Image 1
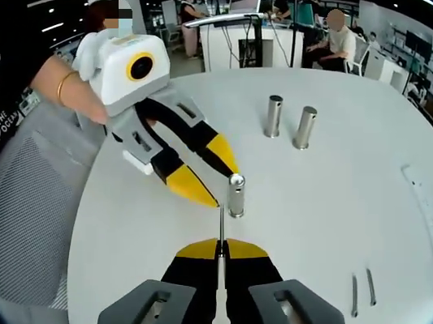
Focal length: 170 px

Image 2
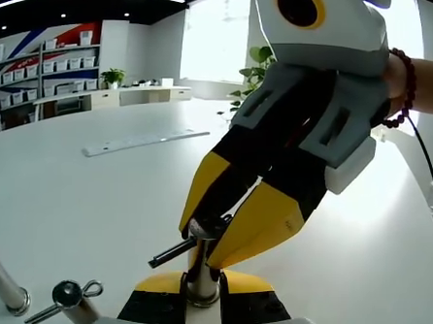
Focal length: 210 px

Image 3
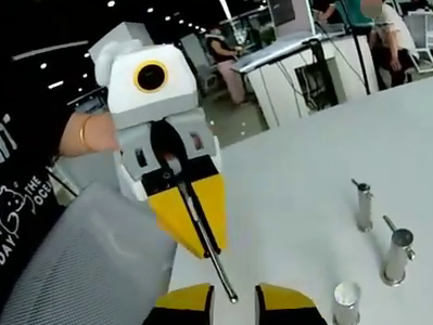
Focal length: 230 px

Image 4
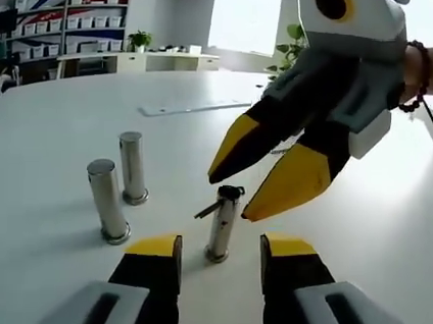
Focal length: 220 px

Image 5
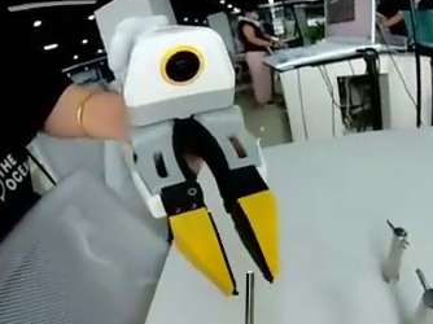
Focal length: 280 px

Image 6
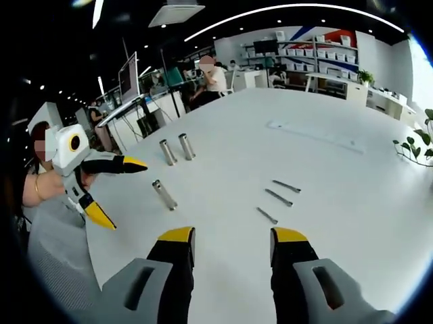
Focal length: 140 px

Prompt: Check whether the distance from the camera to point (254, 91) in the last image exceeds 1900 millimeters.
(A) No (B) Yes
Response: (A) No

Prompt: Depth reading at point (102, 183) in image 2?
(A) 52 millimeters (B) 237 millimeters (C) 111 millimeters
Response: (B) 237 millimeters

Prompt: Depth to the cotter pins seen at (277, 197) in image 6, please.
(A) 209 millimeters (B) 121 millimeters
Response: (A) 209 millimeters

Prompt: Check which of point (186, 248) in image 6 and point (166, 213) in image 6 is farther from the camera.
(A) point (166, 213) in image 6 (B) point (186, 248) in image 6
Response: (A) point (166, 213) in image 6

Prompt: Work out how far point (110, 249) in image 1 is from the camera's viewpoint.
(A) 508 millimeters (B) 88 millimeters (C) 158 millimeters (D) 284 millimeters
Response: (C) 158 millimeters

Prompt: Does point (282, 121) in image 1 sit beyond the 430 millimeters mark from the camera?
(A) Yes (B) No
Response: (B) No

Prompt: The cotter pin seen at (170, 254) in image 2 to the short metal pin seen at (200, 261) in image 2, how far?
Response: 19 millimeters

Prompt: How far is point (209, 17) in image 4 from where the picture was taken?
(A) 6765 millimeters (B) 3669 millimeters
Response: (B) 3669 millimeters

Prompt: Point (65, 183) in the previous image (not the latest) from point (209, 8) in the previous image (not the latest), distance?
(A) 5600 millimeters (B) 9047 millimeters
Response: (A) 5600 millimeters

